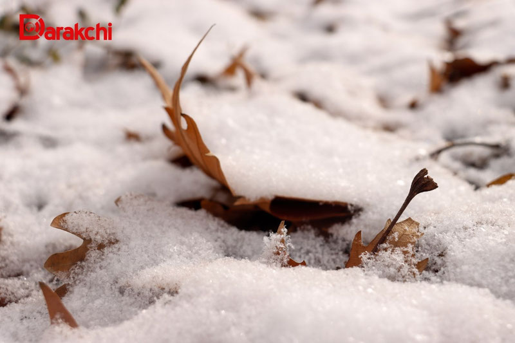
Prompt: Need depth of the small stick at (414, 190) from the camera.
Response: 23.6 centimeters

